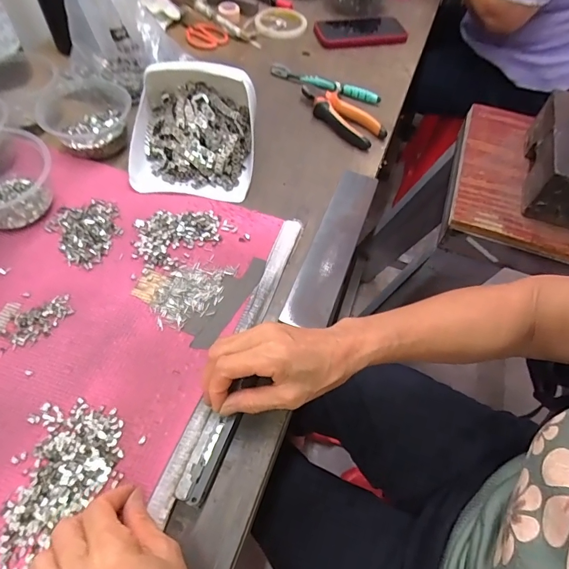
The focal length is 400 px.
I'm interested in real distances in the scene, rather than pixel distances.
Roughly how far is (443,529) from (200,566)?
0.258 metres

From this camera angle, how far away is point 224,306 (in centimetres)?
41.7

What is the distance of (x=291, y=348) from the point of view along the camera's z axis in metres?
0.309

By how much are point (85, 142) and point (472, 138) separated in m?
0.591

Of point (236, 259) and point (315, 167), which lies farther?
point (315, 167)

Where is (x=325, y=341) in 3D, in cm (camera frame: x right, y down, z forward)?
(3.5, 4.7, 33.5)

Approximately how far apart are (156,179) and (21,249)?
0.172 meters

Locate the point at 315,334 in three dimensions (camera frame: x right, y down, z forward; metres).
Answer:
(0.027, 0.042, 0.339)

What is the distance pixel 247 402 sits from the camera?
0.324m

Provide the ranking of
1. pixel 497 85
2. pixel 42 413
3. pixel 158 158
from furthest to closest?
pixel 497 85 > pixel 158 158 > pixel 42 413

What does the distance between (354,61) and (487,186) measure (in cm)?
32.9

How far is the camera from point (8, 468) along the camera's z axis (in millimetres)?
325

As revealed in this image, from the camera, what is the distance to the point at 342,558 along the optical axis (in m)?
0.453

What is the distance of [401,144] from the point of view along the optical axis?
68.27 inches

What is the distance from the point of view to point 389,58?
0.724 m

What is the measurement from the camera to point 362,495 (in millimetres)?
537

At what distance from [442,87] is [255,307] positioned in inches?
40.44

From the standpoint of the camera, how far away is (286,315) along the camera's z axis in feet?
1.390

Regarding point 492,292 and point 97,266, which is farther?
point 97,266

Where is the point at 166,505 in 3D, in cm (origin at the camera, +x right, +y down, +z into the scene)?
(-9.4, 17.6, 32.0)

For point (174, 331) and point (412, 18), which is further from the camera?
point (412, 18)

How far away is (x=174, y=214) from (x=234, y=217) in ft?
0.232

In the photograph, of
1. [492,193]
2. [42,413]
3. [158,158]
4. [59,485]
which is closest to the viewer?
[59,485]
